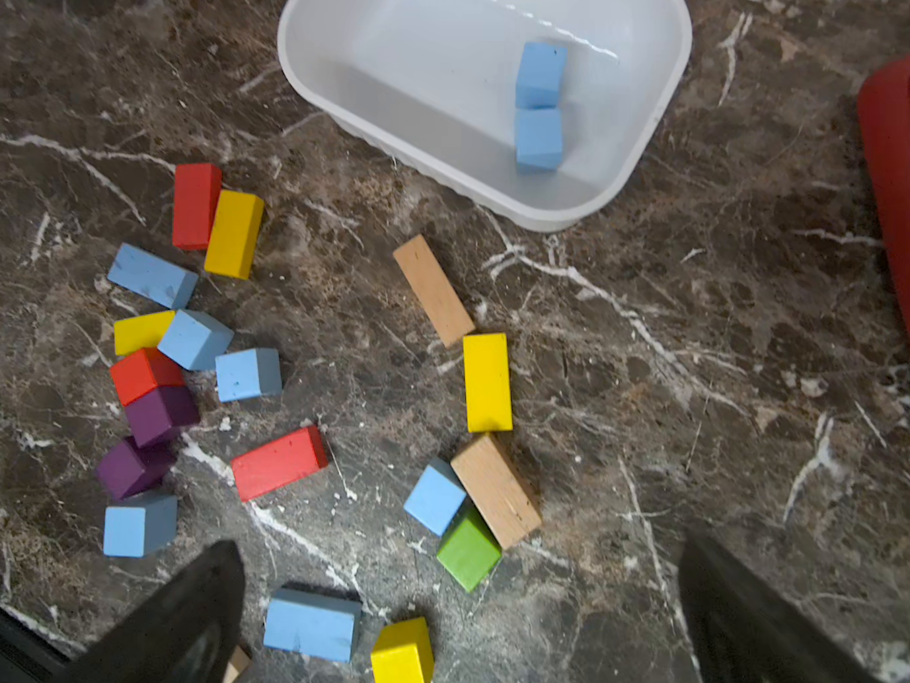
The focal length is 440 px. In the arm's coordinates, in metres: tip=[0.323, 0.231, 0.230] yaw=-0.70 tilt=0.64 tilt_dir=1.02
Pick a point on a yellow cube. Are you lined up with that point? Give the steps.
Yellow cube: pixel (402, 659)
Where the gripper would land, going straight down: (493, 447)
Error right in the image ≈ -0.056 m
Error up in the image ≈ -0.119 m
Image right, in the arm's axes = (cos(yaw), sin(yaw)) = (cos(-0.70), sin(-0.70)) = (0.765, -0.644)
Image up, in the arm's axes = (-sin(yaw), cos(yaw)) = (0.644, 0.765)
Move = error right · image right + error up · image up = -0.056 · (0.765, -0.644) + (-0.119) · (0.644, 0.765) = (-0.119, -0.055) m
Target = tip + move = (0.323, 0.231) + (-0.119, -0.055) = (0.204, 0.176) m
Length of the move = √((-0.119)² + (-0.055)²) = 0.131 m
Lined up (within 0.02 m)? 0.131 ≥ 0.02, so no
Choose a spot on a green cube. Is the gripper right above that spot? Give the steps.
Green cube: pixel (468, 554)
Where the gripper would land, going straight down: (493, 447)
Error right in the image ≈ -0.016 m
Error up in the image ≈ -0.060 m
Image right, in the arm's axes = (cos(yaw), sin(yaw)) = (cos(-0.70), sin(-0.70)) = (0.765, -0.644)
Image up, in the arm's axes = (-sin(yaw), cos(yaw)) = (0.644, 0.765)
Move = error right · image right + error up · image up = -0.016 · (0.765, -0.644) + (-0.060) · (0.644, 0.765) = (-0.051, -0.036) m
Target = tip + move = (0.323, 0.231) + (-0.051, -0.036) = (0.272, 0.195) m
Length of the move = √((-0.051)² + (-0.036)²) = 0.062 m
Lined up (within 0.02 m)? 0.062 ≥ 0.02, so no
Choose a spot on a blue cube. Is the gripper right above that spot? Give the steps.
Blue cube: pixel (437, 496)
Where the gripper would land, going straight down: (493, 447)
Error right in the image ≈ -0.035 m
Error up in the image ≈ -0.030 m
Image right, in the arm's axes = (cos(yaw), sin(yaw)) = (cos(-0.70), sin(-0.70)) = (0.765, -0.644)
Image up, in the arm's axes = (-sin(yaw), cos(yaw)) = (0.644, 0.765)
Move = error right · image right + error up · image up = -0.035 · (0.765, -0.644) + (-0.030) · (0.644, 0.765) = (-0.046, 0.000) m
Target = tip + move = (0.323, 0.231) + (-0.046, 0.000) = (0.277, 0.231) m
Length of the move = √((-0.046)² + 0.000²) = 0.046 m
Lined up (within 0.02 m)? 0.046 ≥ 0.02, so no
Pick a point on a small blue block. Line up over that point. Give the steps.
Small blue block: pixel (142, 273)
Where the gripper would land, going straight down: (493, 447)
Error right in the image ≈ -0.264 m
Error up in the image ≈ 0.111 m
Image right, in the arm's axes = (cos(yaw), sin(yaw)) = (cos(-0.70), sin(-0.70)) = (0.765, -0.644)
Image up, in the arm's axes = (-sin(yaw), cos(yaw)) = (0.644, 0.765)
Move = error right · image right + error up · image up = -0.264 · (0.765, -0.644) + 0.111 · (0.644, 0.765) = (-0.130, 0.255) m
Target = tip + move = (0.323, 0.231) + (-0.130, 0.255) = (0.193, 0.486) m
Length of the move = √((-0.130)² + 0.255²) = 0.286 m
Already lined up (within 0.02 m)? 0.286 ≥ 0.02, so no
